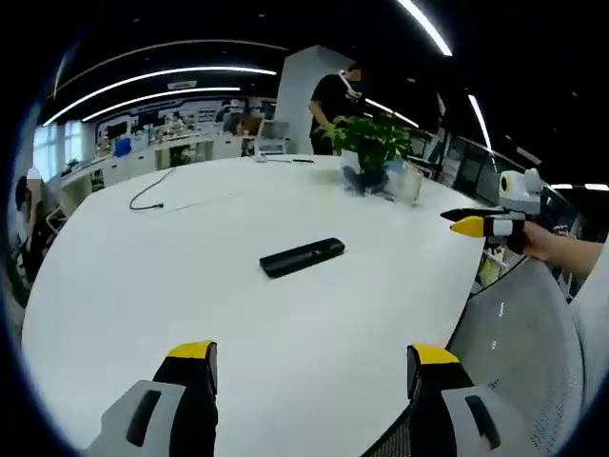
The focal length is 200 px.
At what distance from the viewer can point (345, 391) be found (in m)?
0.162

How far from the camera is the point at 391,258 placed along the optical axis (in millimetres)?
367

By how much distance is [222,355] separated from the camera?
0.174 metres

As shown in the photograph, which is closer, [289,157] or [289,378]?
[289,378]

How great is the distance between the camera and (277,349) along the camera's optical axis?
0.637 ft

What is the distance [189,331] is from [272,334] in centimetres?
10.1

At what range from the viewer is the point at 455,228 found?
0.240 m

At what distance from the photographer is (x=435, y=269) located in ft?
1.169

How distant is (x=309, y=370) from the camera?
179 millimetres

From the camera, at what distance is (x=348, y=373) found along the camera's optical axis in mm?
180

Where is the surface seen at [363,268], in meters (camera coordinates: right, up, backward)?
(0.081, -0.036, -0.330)

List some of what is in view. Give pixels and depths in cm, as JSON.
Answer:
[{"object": "black remote control", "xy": [303, 258], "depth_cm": 31.2}, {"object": "person", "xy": [338, 95], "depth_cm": 129.0}, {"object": "white table", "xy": [144, 286], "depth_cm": 21.8}]

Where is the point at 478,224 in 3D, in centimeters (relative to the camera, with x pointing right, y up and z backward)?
(24.1, 3.5, -22.6)

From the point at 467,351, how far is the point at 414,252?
0.242 metres

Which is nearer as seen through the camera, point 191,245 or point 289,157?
point 191,245

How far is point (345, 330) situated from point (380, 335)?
0.044 meters

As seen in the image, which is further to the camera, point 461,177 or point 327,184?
point 461,177

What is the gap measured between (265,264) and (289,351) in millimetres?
136
